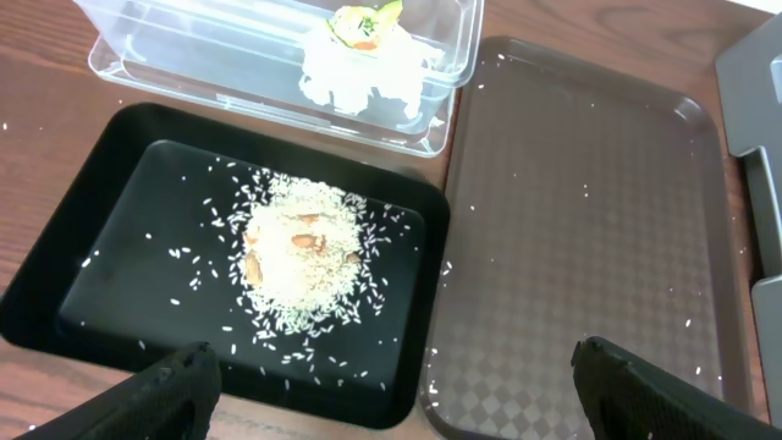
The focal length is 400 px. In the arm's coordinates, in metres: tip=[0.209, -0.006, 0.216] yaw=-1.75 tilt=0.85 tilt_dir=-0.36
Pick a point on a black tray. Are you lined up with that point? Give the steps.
Black tray: at (82, 313)
Spot straight below the gripper: (333, 370)
Error right in the picture ~ -0.180 m
Error up in the picture ~ 0.035 m
Picture right, in the arm's axes = (cos(yaw), sin(yaw)) = (cos(-1.75), sin(-1.75)) = (-0.178, -0.984)
Picture up, in the arm's axes = (-sin(yaw), cos(yaw)) = (0.984, -0.178)
Move = error right * picture right + error up * picture up = -0.180 * (-0.178, -0.984) + 0.035 * (0.984, -0.178) = (0.066, 0.171) m
New position = tip + move = (0.209, -0.006) + (0.066, 0.171) = (0.275, 0.165) m
Length of the move = sqrt(0.066**2 + 0.171**2) = 0.183 m
Lined up (within 0.02 m)? 0.183 >= 0.02, so no
